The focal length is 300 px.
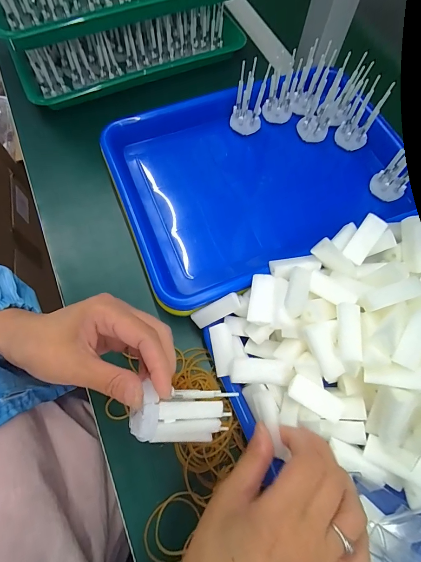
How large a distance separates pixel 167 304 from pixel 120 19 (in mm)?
357

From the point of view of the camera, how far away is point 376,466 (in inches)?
9.57

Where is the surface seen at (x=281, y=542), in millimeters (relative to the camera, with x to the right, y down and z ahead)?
(40, 147, 170)

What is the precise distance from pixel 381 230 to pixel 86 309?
0.855ft

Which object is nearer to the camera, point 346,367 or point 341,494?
point 341,494

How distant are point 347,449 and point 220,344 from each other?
0.137 metres

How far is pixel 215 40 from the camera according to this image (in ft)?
1.508

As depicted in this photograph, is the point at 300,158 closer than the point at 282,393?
No

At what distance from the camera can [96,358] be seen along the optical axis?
0.692 ft

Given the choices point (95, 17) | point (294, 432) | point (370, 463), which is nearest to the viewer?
point (294, 432)

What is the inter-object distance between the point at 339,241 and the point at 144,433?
9.18 inches

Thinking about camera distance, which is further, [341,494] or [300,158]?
[300,158]

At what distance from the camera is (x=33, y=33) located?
0.339m

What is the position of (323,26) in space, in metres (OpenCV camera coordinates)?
(0.140, -0.315, 0.375)

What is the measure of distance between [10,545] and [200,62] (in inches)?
22.31

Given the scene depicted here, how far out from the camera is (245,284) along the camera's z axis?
0.948 feet

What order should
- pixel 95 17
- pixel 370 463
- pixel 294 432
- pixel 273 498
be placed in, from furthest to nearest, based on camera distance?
pixel 95 17, pixel 370 463, pixel 294 432, pixel 273 498

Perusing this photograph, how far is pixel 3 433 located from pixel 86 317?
0.310ft

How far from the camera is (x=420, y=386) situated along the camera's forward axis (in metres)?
0.226

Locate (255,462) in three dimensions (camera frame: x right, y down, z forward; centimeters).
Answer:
(3.2, 12.9, 21.5)

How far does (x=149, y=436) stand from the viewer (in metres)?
0.197

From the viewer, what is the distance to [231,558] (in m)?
0.174

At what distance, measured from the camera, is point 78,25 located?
35.2 centimetres
